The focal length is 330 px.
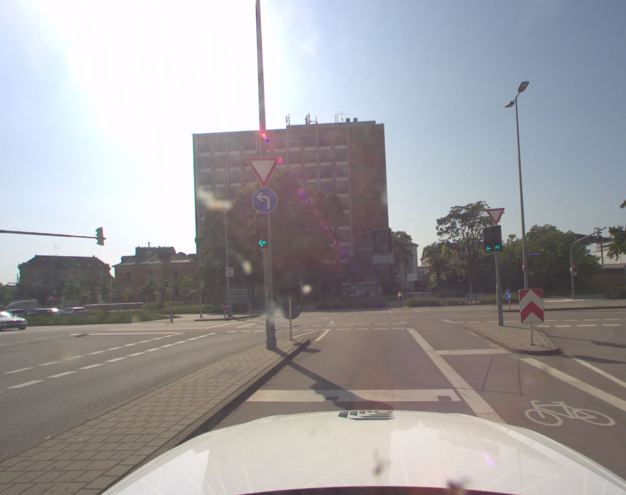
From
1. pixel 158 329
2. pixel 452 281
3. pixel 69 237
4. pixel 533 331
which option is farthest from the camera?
pixel 452 281

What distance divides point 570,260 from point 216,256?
43928 millimetres

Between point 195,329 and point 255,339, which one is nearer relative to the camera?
point 255,339

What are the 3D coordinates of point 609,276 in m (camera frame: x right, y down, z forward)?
(42.89, 3.91, 42.44)

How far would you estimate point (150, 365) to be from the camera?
7681 mm

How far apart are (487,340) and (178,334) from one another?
39.6 feet

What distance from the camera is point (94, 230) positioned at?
2376cm

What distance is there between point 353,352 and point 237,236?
4167cm

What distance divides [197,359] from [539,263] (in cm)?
3588

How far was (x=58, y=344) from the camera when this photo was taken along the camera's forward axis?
14211mm

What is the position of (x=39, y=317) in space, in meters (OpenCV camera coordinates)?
(-24.96, 6.69, 34.56)

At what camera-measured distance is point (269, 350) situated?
25.5ft

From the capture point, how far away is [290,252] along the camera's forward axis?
1853 inches

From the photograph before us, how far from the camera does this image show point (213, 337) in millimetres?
12455

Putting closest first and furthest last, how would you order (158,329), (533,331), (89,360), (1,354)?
1. (533,331)
2. (89,360)
3. (1,354)
4. (158,329)

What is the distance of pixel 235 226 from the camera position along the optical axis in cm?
4743

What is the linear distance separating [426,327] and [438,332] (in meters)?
1.30

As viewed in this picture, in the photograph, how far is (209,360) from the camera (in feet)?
24.9

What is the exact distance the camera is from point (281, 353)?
290 inches

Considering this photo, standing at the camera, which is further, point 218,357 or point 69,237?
point 69,237

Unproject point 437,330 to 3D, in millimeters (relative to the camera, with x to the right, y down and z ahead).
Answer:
(4082, 2675, 10268)

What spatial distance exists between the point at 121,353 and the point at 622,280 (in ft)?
195

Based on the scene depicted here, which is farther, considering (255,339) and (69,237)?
(69,237)
